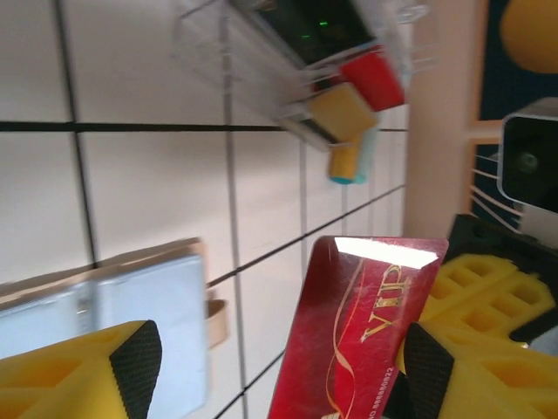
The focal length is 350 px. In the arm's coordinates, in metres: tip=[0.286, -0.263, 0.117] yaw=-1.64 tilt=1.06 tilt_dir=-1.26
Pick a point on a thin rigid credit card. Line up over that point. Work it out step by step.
Thin rigid credit card: pixel (353, 336)
Spot straight below the gripper: (73, 273)
Offset right in the picture ~ 0.024 m
Offset up in the picture ~ -0.007 m
Picture right, in the arm's axes = (cos(yaw), sin(yaw)) = (cos(-1.64), sin(-1.64)) = (-0.069, -0.998)
Picture up, in the arm's axes = (-sin(yaw), cos(yaw)) = (0.998, -0.069)
Move = offset right * picture right + offset up * picture up = 0.024 * (-0.069, -0.998) + (-0.007) * (0.998, -0.069) = (-0.009, -0.023) m
Goal = tip + move = (0.286, -0.263) + (-0.009, -0.023) = (0.277, -0.286) m
Distance to move = sqrt((-0.009)**2 + (-0.023)**2) = 0.025 m
Already lined up (within 0.02 m)? 0.025 >= 0.02, so no
